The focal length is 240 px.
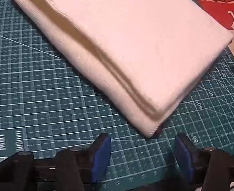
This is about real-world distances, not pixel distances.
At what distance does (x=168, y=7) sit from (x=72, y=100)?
0.13 m

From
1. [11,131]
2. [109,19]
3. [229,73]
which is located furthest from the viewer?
[229,73]

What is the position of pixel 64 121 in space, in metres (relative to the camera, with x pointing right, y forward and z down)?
(-0.041, 0.178, 0.020)

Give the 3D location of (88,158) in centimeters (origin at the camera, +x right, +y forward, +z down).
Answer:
(-1.3, 9.9, 2.7)

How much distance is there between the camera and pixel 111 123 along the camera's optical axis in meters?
0.19

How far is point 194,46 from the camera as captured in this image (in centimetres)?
19.5

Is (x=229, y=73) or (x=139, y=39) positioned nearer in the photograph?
(x=139, y=39)

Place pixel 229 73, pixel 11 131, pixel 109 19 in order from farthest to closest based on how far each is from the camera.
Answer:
1. pixel 229 73
2. pixel 109 19
3. pixel 11 131

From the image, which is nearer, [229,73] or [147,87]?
[147,87]

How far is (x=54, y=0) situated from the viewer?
0.18 m

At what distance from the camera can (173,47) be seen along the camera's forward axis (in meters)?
0.19

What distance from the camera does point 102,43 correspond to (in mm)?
172

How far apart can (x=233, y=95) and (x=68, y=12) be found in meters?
0.18

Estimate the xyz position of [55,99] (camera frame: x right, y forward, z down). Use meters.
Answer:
(-0.050, 0.186, 0.004)

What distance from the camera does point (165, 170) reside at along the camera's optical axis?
17.4 cm

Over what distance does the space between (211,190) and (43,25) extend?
0.19 m

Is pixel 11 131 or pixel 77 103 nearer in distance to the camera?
pixel 11 131

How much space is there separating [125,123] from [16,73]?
0.10m

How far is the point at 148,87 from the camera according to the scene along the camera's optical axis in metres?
0.17

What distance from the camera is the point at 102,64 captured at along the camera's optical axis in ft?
0.59

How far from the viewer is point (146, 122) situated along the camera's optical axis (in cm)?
17.5

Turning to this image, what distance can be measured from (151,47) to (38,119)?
0.344ft

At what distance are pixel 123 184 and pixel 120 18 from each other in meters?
0.13
